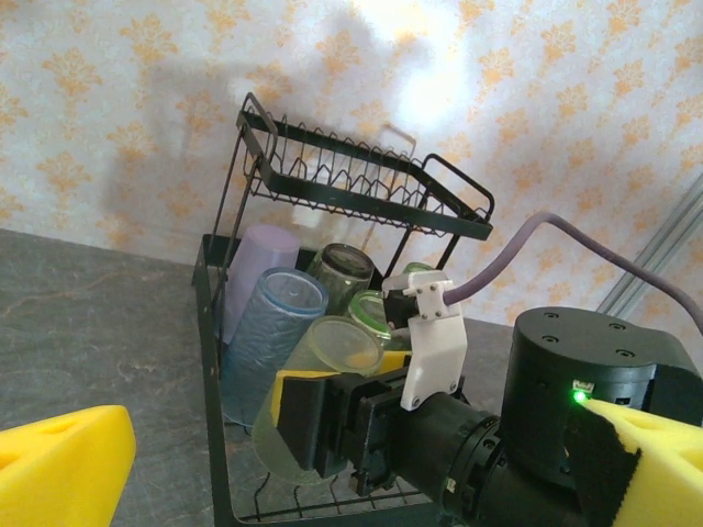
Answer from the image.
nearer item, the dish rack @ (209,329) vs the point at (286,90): dish rack @ (209,329)
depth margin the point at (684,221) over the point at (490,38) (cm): 21
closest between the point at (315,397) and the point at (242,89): point at (315,397)
